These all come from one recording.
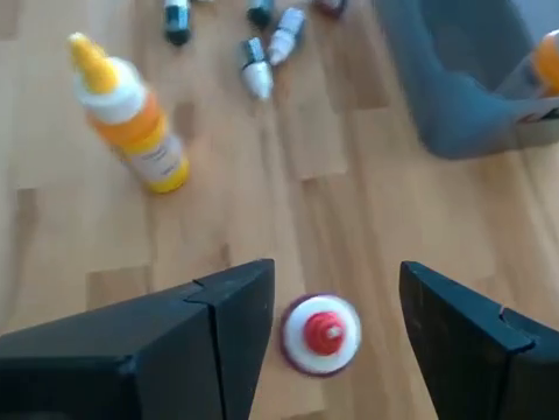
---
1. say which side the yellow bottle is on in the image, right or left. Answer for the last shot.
left
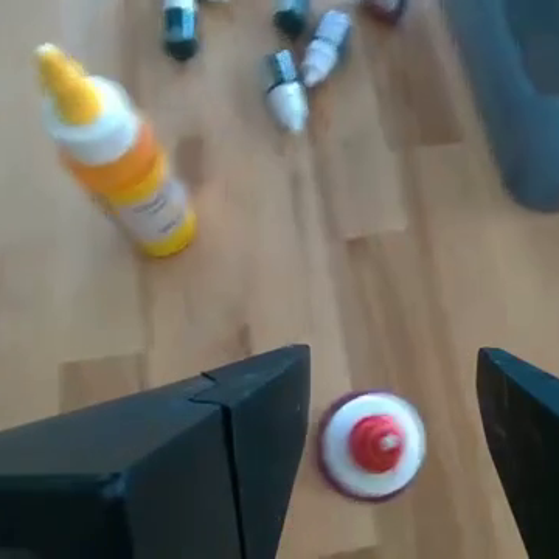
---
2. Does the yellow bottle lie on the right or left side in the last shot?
left
